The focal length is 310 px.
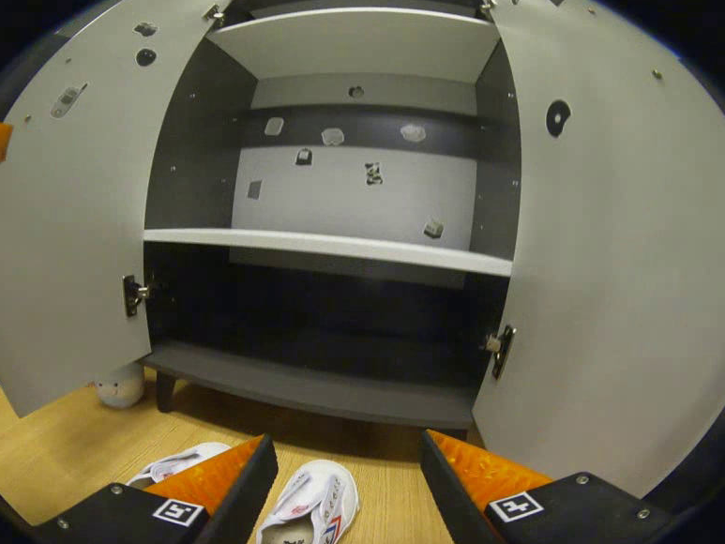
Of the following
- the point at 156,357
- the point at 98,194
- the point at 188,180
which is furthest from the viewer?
the point at 188,180

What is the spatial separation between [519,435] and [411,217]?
473mm

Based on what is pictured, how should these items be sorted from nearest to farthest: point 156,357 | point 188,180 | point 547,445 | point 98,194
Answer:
point 547,445, point 98,194, point 156,357, point 188,180

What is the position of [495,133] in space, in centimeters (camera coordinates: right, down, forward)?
(22.9, -27.2, 42.8)

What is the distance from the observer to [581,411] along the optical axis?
5.48 inches

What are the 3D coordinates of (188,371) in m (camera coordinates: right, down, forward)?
(-0.230, 0.146, 0.327)

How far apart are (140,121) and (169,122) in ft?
0.23

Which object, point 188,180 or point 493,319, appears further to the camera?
point 188,180

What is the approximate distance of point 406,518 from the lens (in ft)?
0.78

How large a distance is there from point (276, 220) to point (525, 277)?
492 millimetres

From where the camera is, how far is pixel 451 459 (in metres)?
0.10

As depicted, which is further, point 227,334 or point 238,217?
point 238,217

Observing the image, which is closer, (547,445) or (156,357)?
(547,445)

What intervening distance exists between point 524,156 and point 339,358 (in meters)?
0.40

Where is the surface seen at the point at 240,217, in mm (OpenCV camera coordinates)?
(-260, -139, 602)

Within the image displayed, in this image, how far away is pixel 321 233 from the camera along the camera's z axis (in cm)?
59.6

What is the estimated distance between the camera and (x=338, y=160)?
1.874 ft

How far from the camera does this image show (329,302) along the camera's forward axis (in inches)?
23.73

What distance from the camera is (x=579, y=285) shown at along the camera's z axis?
0.18 meters

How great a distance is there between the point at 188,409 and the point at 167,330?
15.9 cm

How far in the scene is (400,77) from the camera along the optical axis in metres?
0.53

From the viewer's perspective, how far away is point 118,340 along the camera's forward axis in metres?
0.29

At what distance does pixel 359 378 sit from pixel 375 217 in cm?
35.1
